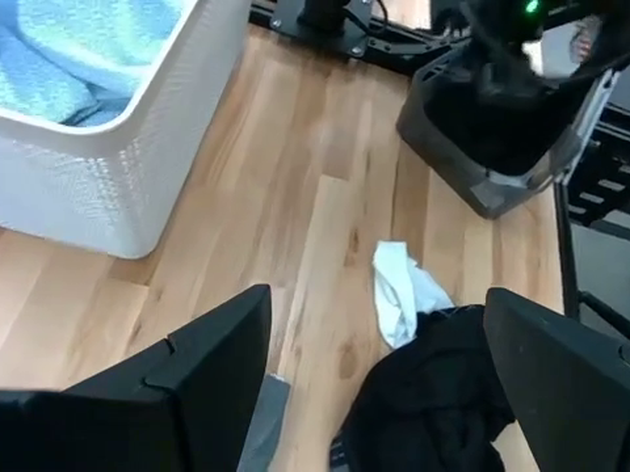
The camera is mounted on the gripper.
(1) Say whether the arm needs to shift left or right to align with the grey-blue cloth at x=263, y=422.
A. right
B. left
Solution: B.
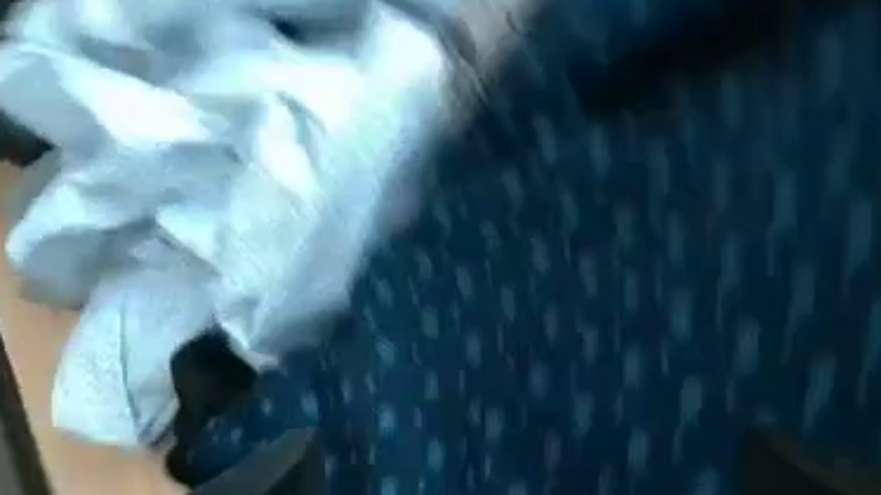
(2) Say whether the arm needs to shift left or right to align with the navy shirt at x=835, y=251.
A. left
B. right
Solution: B.
